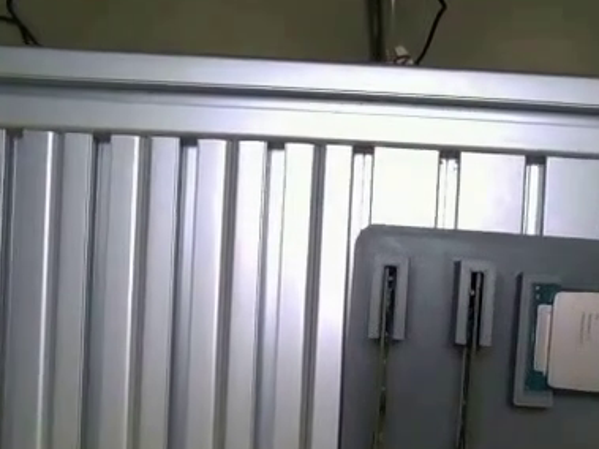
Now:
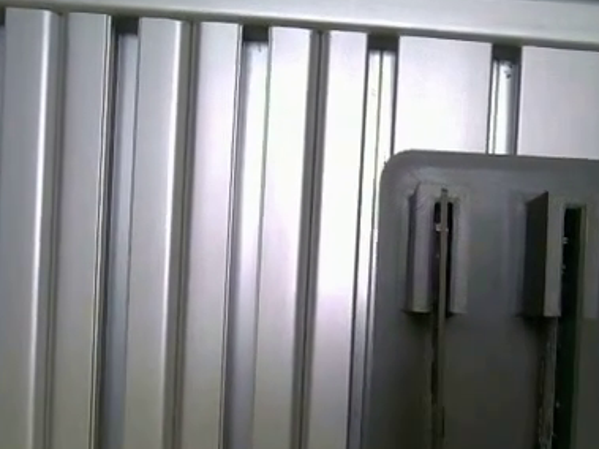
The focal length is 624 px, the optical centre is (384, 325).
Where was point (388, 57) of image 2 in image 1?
[367, 159]
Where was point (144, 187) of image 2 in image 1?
[201, 251]
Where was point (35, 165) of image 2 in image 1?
[131, 236]
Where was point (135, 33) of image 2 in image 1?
[194, 149]
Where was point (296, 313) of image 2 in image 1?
[300, 337]
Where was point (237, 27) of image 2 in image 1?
[264, 144]
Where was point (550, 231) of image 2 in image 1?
[461, 287]
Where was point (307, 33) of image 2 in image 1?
[311, 147]
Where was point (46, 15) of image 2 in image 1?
[140, 137]
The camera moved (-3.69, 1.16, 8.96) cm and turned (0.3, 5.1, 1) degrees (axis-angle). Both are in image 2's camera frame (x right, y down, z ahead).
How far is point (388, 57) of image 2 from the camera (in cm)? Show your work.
In image 1: (367, 159)
Lens distortion: small
Without the rotation = (367, 159) rotated by (-0.3, -5.1, -1) degrees = (308, 162)
Parallax in y = 162 − 57 = 105 px
Pixels from centre = 162 − 325 = -163 px
Depth = (focal length × move down − pixels from centre × move ahead) ÷ parallax = (624 × 1.16 − (-163) × 8.96) ÷ 105 = (723.84 − (-1460.48)) ÷ 105 = 2184.32 ÷ 105 = 20.8 cm
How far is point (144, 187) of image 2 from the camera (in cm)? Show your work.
In image 1: (201, 251)
Lens distortion: small
Without the rotation = (201, 251) rotated by (-0.3, -5.1, -1) degrees = (138, 256)
Parallax in y = 256 − 187 = 69 px
Pixels from centre = 256 − 325 = -69 px
Depth = (focal length × move down − pixels from centre × move ahead) ÷ parallax = (624 × 1.16 − (-69) × 8.96) ÷ 69 = (723.84 − (-618.24)) ÷ 69 = 1342.08 ÷ 69 = 19.5 cm
